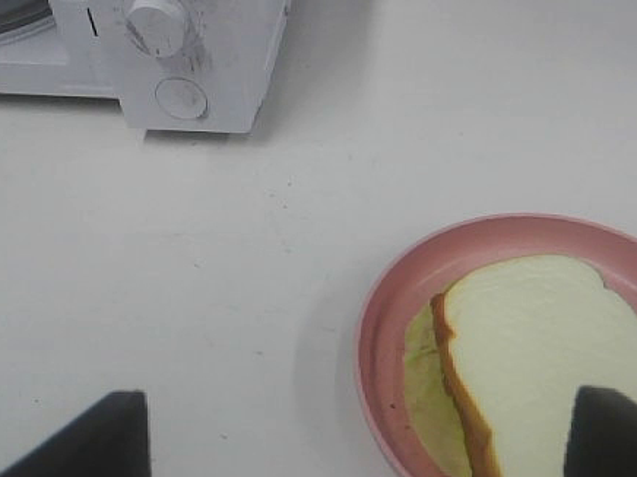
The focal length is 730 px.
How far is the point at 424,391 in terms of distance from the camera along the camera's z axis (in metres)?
0.375

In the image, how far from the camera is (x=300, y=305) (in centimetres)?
44.7

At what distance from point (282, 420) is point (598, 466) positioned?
0.993 feet

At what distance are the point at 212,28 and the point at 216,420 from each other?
247 mm

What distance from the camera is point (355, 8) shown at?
2.229 feet

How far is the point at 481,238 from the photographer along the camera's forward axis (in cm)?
44.4

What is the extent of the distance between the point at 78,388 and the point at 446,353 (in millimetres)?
208

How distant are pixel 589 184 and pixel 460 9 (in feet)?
0.806

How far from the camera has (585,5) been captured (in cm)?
66.5

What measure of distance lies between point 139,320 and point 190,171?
134 mm

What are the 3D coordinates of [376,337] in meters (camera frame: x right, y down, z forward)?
(0.033, 0.056, 0.409)

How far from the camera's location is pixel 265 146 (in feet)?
1.812

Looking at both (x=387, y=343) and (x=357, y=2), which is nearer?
(x=387, y=343)

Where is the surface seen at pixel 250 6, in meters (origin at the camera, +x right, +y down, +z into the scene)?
(-0.046, -0.160, 0.511)

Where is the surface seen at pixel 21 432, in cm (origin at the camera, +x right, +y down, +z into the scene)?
(-15.9, 10.5, 40.2)

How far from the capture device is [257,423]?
1.292ft

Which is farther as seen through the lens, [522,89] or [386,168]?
[522,89]

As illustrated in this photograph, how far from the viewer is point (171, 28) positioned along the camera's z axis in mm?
462

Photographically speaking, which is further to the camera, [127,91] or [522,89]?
[522,89]

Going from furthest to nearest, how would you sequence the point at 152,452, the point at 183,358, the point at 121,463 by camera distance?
the point at 183,358 > the point at 152,452 > the point at 121,463

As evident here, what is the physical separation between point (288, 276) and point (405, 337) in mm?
97

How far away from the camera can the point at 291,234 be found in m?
0.488

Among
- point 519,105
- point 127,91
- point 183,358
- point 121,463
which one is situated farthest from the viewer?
point 519,105
